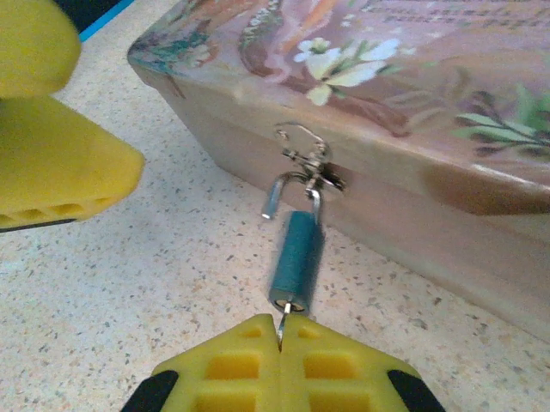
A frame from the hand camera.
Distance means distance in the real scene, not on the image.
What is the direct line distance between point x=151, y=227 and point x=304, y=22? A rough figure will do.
6 inches

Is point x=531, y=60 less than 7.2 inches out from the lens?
yes

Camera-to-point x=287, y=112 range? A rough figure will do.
4 inches

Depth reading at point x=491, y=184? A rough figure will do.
3 inches

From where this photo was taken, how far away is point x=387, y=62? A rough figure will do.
4 inches

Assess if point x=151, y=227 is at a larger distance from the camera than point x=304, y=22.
yes

